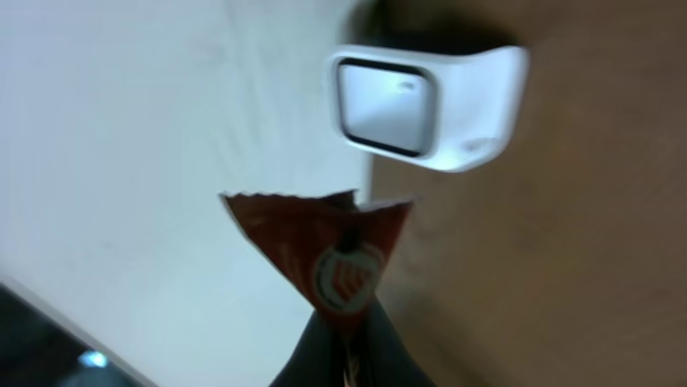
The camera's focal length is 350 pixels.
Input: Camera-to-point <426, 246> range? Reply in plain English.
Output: 424 mm from the camera.
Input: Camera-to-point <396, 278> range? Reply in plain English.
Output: 524 mm from the camera.
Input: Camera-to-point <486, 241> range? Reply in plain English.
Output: 339 mm from the camera.
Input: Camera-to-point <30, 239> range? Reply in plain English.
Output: 237 mm from the camera.
